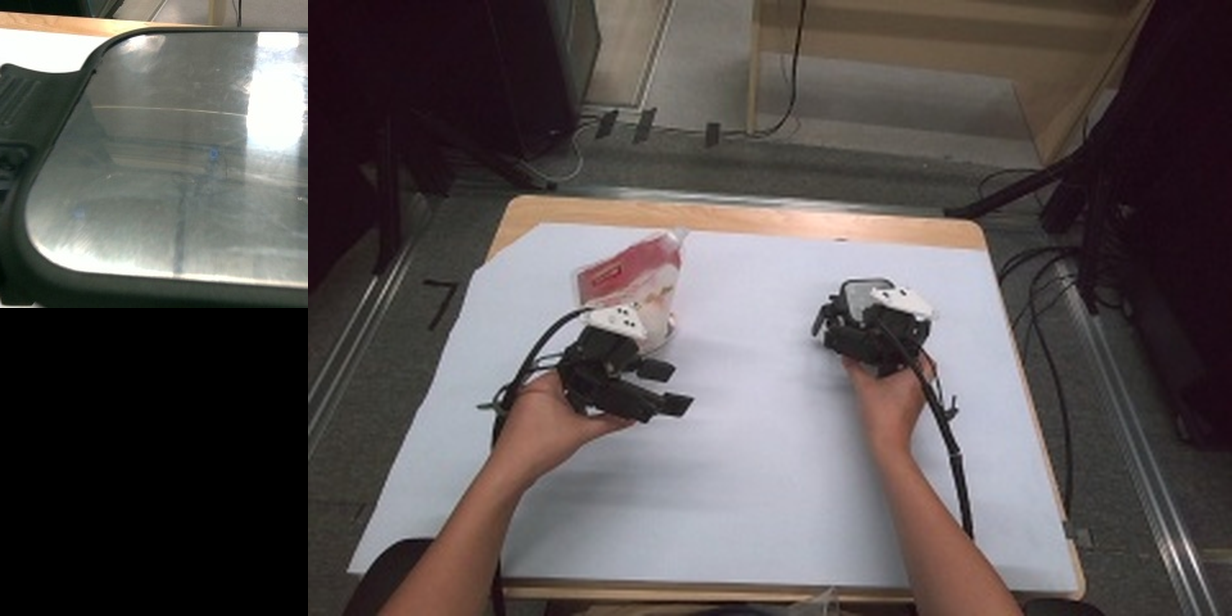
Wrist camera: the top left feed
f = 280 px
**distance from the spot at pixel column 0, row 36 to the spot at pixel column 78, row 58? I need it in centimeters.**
About 10.0 cm apart.

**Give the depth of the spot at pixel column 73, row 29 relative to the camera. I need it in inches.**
11.9 in.

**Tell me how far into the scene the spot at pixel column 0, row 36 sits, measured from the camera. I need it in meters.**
Close to 0.287 m.

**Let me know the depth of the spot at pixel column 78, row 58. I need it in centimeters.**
Approximately 24.5 cm.

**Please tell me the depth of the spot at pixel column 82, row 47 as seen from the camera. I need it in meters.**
0.255 m.

